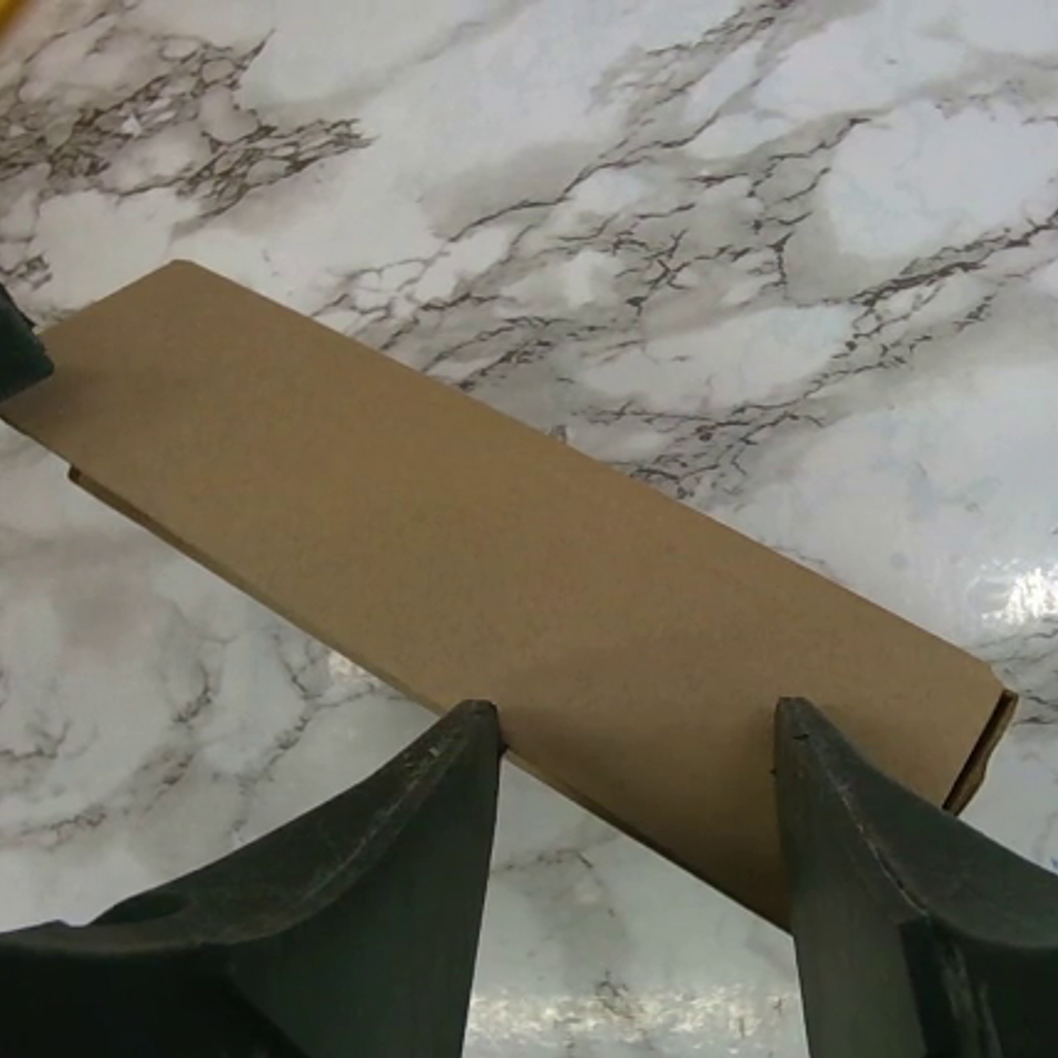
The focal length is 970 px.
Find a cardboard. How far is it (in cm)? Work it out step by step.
Position in the image: (456, 550)
Opposite edges: (429, 704), (569, 451)
Span in pixels = sqrt((569 - 429)**2 + (704 - 451)**2) = 289 px
Physical span ~ 4.9 cm
Distance from the camera = focal length * physical span / span in pixels = 970 * 4.9 / 289 = 16.4 cm
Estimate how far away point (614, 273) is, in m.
0.274
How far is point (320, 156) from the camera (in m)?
0.303
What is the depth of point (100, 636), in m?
0.302
